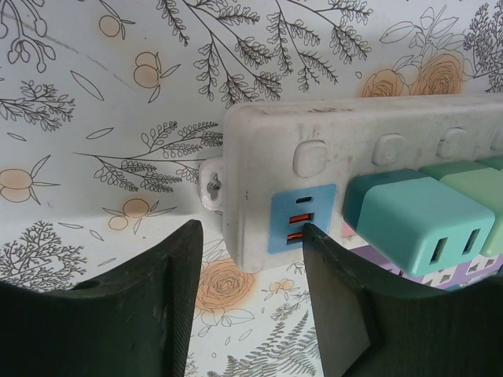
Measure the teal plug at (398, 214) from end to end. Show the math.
True size ≈ 6.0 cm
Opposite edges: (348, 187), (474, 255)
Size in the image = √((474 − 348)² + (255 − 187)²) = 143 px
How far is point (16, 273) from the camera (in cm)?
13.9
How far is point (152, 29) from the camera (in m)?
0.114
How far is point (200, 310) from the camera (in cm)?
19.4
